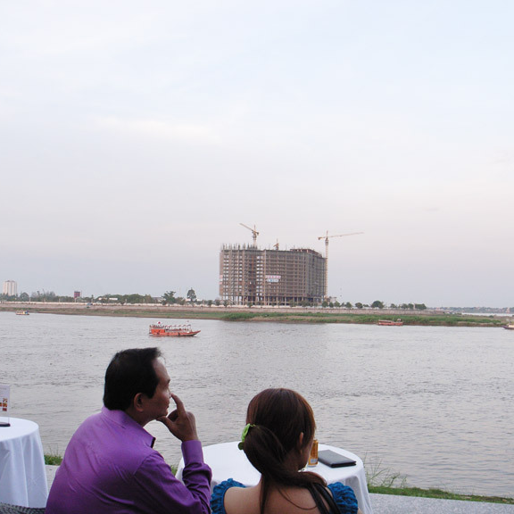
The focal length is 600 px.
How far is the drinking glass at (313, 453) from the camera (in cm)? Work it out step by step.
Edge pixels: (316, 439), (312, 467)
Actual size ≈ 14.1 cm
Size in pixels = √((316 - 312)² + (467 - 439)²) = 28 px
Depth = focal length × actual size / size in pixels = 600 × 14.1 / 28 = 302.1 cm
